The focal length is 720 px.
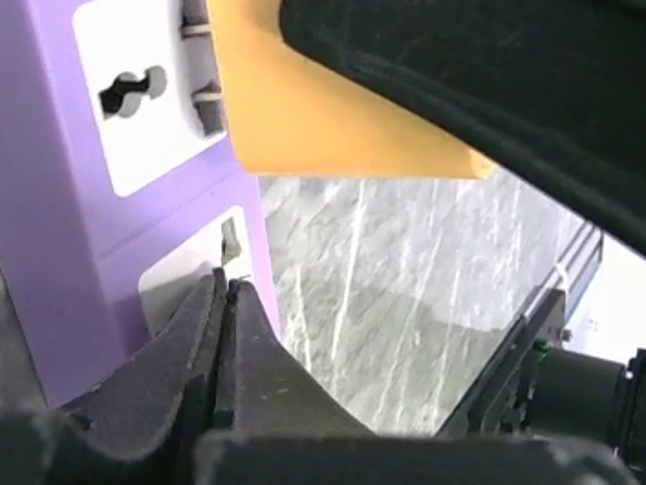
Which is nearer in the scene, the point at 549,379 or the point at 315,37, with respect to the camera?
the point at 315,37

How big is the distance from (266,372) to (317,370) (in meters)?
0.178

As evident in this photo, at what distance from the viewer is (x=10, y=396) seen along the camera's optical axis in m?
0.149

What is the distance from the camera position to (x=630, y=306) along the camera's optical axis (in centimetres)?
78.1

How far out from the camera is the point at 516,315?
515mm

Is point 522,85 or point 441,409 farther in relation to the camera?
point 441,409

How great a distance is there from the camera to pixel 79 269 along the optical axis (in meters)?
0.124

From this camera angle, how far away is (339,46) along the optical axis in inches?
3.89

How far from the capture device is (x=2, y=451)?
32 mm

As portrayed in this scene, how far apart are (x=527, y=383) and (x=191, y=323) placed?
42.9 centimetres

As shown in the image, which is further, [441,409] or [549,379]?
[549,379]

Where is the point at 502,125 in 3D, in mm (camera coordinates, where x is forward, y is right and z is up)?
(91, 22, 15)

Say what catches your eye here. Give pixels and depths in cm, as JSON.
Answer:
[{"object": "purple power strip", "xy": [11, 75], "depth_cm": 10.8}]

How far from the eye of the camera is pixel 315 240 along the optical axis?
25.3cm

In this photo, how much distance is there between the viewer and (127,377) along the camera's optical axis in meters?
0.090

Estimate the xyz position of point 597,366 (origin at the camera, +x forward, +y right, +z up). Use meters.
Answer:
(0.498, 0.181, -0.082)

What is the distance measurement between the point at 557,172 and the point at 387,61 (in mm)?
26

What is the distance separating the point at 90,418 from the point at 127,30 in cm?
6.9
